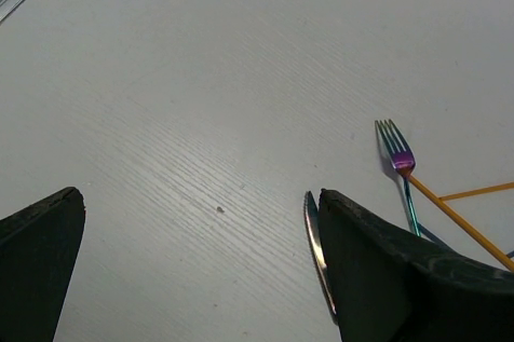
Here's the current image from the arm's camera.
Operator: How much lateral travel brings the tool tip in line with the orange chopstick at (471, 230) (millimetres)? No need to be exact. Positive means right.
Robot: +259
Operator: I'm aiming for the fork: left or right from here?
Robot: right
